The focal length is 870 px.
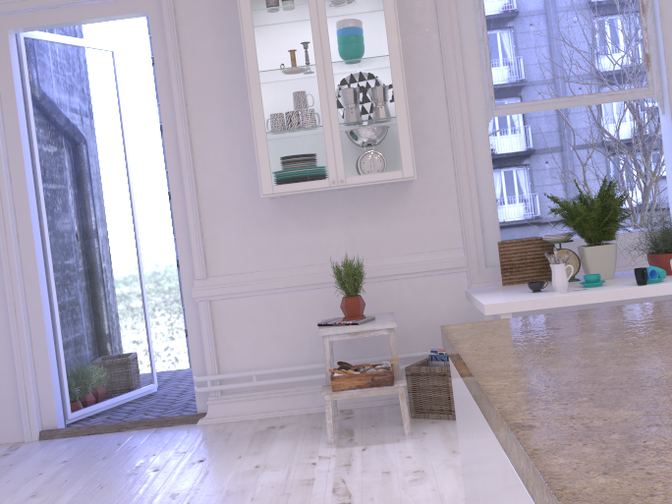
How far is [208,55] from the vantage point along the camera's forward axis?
494 centimetres

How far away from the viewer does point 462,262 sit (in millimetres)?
4925

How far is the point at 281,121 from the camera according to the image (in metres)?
4.54

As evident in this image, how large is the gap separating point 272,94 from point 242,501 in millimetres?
2092

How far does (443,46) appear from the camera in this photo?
16.0 feet

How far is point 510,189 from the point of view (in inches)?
324

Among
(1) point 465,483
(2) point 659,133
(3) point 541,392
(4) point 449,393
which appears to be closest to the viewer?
(3) point 541,392

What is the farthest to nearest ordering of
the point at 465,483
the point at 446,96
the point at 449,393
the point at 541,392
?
the point at 446,96
the point at 449,393
the point at 465,483
the point at 541,392

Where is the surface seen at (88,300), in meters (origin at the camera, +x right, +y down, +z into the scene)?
(-1.58, 0.31, 5.56)

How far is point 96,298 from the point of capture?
5627 millimetres

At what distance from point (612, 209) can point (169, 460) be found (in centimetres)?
250

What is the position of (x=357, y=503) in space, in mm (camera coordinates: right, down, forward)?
(80, 957, 3336)

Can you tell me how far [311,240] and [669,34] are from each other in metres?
2.32

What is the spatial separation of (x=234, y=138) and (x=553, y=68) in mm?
1882

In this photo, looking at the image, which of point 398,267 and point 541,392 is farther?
point 398,267

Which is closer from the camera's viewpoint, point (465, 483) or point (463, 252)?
point (465, 483)

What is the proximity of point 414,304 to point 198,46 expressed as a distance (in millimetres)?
1910

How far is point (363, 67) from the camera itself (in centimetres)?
452

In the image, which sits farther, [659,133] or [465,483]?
[659,133]

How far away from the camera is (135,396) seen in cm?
591

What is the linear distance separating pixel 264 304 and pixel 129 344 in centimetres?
136

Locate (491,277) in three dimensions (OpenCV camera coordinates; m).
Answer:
(0.88, 0.14, 4.94)

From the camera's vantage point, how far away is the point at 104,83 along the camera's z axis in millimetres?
5863
